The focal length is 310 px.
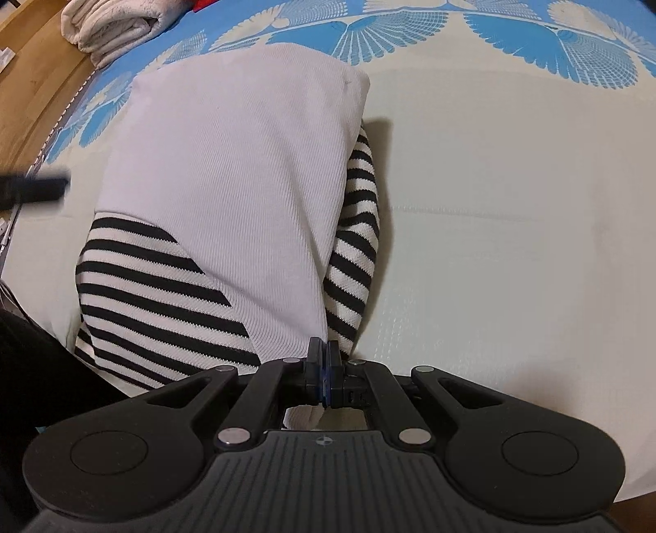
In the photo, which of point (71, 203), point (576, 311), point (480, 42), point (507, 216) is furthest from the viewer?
point (71, 203)

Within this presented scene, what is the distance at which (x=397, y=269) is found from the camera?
0.197m

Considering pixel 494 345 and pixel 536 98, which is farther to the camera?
pixel 536 98

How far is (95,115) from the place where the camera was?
0.548 metres

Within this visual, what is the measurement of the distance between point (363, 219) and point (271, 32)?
42.4 centimetres

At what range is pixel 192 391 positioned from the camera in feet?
0.248

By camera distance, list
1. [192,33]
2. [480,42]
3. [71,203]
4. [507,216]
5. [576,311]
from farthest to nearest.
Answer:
[192,33] → [71,203] → [480,42] → [507,216] → [576,311]

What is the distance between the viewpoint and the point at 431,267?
7.49 inches

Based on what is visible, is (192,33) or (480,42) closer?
(480,42)

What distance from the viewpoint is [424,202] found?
0.205 meters

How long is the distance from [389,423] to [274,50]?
235mm

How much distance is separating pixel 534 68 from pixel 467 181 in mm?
189

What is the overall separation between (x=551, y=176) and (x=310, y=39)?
1.128 ft

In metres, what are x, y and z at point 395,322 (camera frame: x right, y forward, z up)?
(0.043, 0.187, -0.029)

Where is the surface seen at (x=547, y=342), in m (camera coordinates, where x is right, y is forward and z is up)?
(0.137, 0.152, -0.041)

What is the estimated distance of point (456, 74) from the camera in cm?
23.3

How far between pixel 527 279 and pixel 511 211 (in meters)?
0.049

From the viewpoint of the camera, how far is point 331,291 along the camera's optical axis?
0.168 m

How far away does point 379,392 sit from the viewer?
0.250 ft

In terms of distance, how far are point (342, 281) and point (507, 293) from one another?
0.105m

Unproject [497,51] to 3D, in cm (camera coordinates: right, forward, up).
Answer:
(18.7, 22.9, 24.6)

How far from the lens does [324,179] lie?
166mm

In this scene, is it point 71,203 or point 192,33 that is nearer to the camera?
point 71,203
